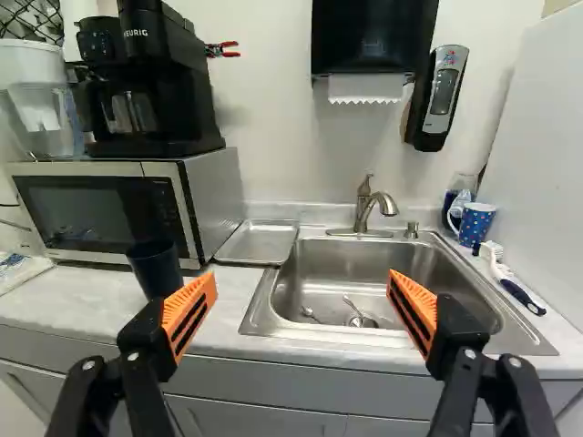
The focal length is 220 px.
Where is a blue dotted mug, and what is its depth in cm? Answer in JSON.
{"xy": [478, 216], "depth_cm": 69.8}
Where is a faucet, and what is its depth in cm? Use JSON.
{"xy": [369, 202], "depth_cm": 73.3}
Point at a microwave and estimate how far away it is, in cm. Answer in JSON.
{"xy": [89, 209], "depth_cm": 55.6}
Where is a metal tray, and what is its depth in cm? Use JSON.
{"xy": [261, 241], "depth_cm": 80.6}
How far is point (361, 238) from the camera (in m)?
0.826
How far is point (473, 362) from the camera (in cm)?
10.0
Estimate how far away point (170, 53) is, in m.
0.477
